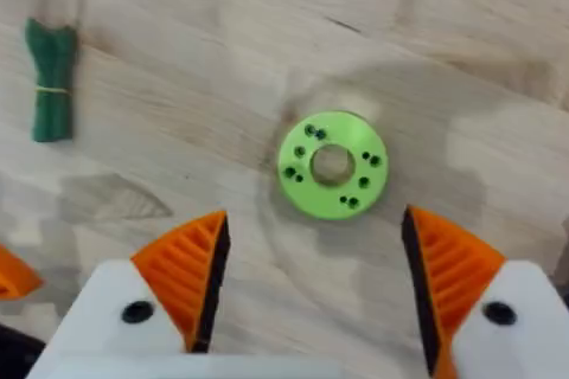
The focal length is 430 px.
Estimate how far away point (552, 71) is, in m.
0.340
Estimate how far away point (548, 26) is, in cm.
33.4
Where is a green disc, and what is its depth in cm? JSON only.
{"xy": [333, 165], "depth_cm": 36.9}
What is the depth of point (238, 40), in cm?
35.7
